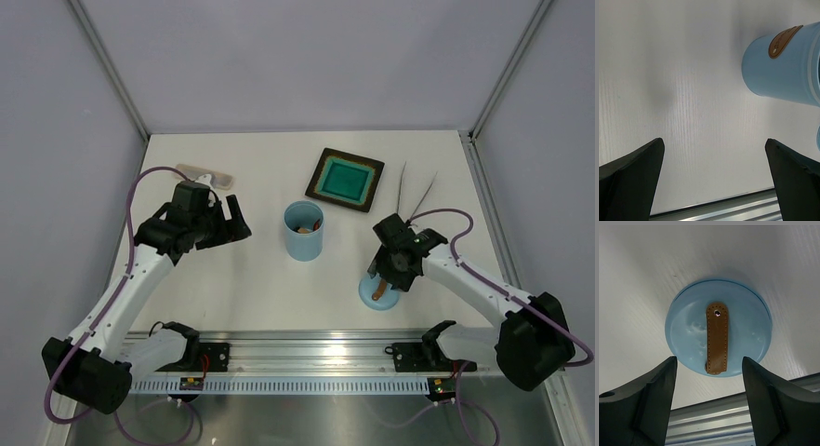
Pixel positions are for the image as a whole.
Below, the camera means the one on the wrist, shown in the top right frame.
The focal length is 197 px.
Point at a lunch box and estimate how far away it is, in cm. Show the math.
Position in the image: (792, 71)
Edge pixels: (810, 24), (810, 104)
Size in the image = 104 − 24 = 80 px
True size ≈ 9.3 cm
Depth = focal length × true size ÷ size in the image = 197 × 9.3 ÷ 80 = 22.9 cm
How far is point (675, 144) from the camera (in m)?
0.32
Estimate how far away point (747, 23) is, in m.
0.32
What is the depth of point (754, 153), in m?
0.38
